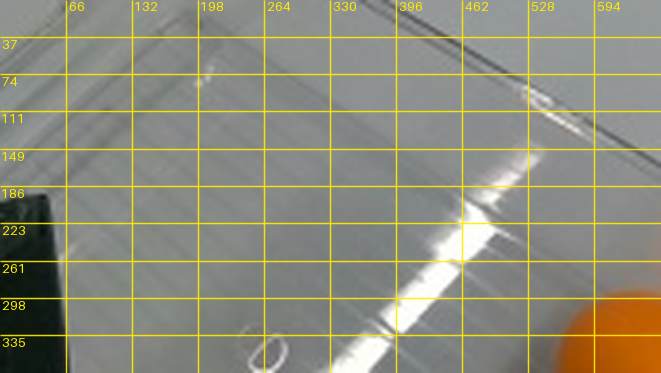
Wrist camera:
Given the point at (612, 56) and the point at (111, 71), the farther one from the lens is the point at (111, 71).
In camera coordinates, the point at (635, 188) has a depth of 26.0 centimeters.
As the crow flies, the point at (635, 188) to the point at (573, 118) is 3.3 centimeters.
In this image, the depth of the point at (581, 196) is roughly 26.3 centimeters.
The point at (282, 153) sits 29.7 centimeters from the camera.
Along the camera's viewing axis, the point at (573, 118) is 27.6 centimeters out.
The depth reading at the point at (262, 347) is 26.3 centimeters.
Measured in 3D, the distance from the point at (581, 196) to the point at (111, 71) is 18.7 centimeters.
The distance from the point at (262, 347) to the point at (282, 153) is 7.0 centimeters.
